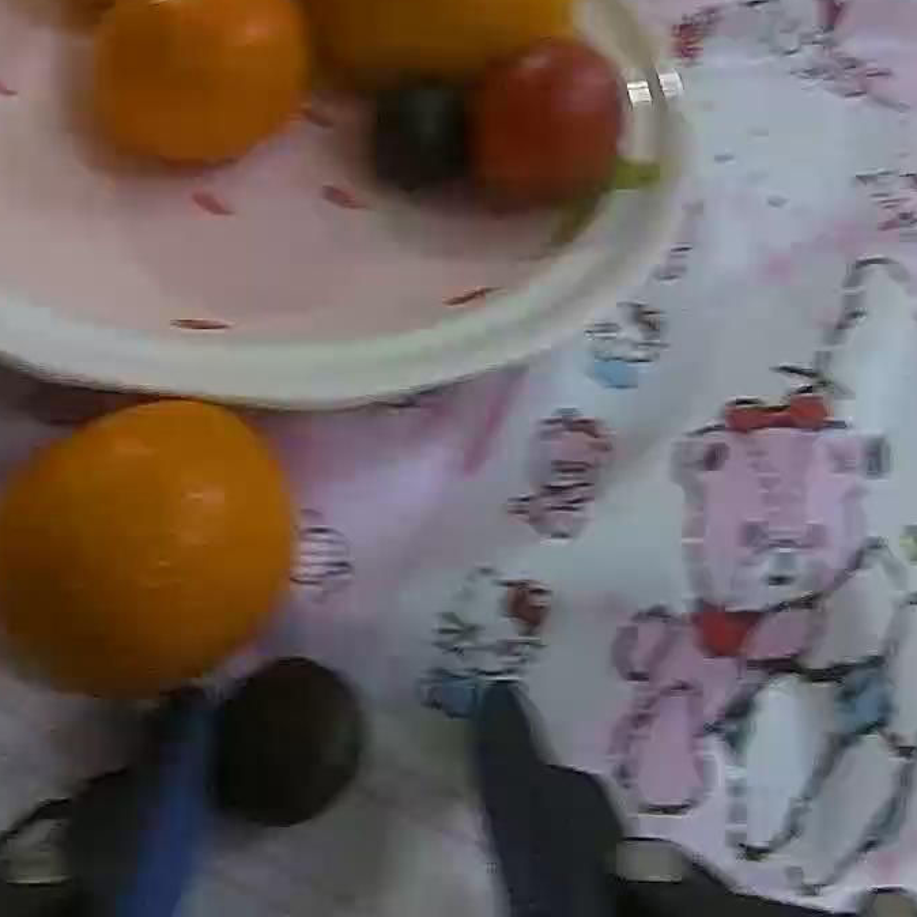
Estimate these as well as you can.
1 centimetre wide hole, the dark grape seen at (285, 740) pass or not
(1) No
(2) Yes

1

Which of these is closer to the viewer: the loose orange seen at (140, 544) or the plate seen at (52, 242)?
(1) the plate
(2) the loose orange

2

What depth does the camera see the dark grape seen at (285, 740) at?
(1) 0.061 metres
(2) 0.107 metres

2

